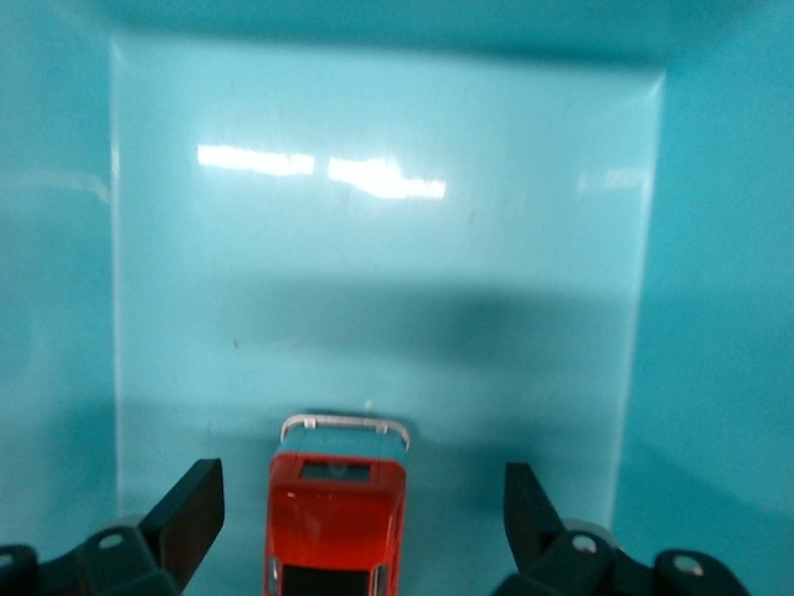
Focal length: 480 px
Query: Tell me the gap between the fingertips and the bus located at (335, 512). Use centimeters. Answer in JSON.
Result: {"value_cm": 1.7}
